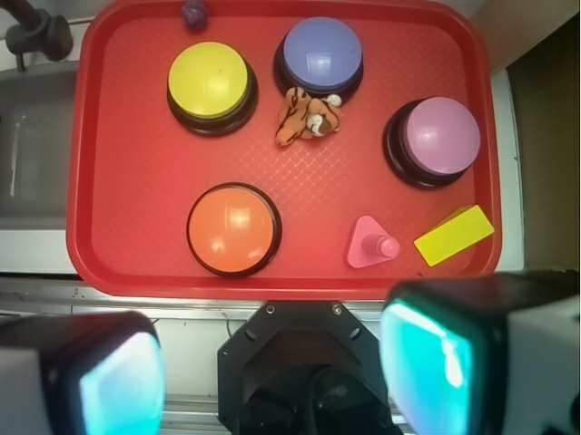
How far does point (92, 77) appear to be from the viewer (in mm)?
280

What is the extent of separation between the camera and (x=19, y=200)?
0.927 ft

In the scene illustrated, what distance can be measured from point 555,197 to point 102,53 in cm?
46.8

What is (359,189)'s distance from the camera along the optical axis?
0.947ft

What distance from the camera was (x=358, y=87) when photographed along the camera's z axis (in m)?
0.296

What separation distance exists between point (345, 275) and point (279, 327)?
0.258ft

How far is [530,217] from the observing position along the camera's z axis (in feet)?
0.946

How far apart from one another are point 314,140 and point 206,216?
0.421 feet

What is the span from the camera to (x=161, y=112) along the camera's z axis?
288mm

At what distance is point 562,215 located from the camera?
0.254m

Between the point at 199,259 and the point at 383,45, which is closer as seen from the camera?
the point at 199,259

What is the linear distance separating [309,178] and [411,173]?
0.095 meters

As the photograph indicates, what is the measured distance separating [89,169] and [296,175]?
0.198 metres

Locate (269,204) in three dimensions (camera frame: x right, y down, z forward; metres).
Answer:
(-0.006, -0.015, 0.261)

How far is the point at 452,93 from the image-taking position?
299 mm

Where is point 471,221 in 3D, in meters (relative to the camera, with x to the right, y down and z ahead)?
(0.181, 0.000, 0.269)

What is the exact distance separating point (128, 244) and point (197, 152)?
10.9 cm

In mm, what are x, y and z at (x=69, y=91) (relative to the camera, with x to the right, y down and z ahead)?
(-212, -135, 290)

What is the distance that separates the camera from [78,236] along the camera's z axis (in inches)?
10.51
